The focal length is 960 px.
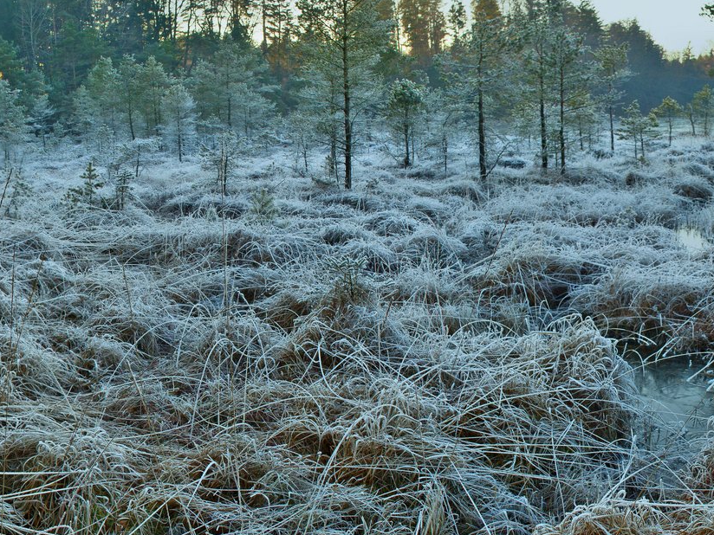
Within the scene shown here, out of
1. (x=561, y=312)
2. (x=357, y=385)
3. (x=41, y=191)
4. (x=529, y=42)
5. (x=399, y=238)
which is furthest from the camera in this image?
(x=529, y=42)

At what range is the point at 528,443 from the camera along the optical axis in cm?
410

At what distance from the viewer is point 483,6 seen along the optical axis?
39541 mm

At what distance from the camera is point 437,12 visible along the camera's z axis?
167 feet

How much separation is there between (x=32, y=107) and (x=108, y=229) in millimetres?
23317

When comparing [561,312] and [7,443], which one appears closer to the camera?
[7,443]

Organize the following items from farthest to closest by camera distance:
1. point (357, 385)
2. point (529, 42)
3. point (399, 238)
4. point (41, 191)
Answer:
point (529, 42) → point (41, 191) → point (399, 238) → point (357, 385)

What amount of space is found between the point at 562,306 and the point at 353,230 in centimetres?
289

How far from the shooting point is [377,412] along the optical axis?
3.95 meters

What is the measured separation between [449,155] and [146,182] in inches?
314

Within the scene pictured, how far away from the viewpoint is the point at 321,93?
15321mm

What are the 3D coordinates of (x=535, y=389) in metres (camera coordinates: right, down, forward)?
(0.86, 0.59, 4.54)

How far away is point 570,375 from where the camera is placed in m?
4.73

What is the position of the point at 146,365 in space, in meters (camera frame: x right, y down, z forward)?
(-1.14, 0.54, 5.28)

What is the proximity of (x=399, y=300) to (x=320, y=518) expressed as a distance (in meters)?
3.58

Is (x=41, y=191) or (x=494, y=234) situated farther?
(x=41, y=191)

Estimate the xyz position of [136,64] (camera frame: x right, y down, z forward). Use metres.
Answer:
(-6.12, -5.66, 27.42)

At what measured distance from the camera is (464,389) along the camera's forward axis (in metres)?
4.47

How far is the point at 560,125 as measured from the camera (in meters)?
18.0

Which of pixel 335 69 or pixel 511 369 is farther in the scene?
pixel 335 69

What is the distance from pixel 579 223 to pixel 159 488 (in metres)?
8.81

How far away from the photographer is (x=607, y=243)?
29.7ft

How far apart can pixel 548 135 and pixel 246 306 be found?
13144 millimetres
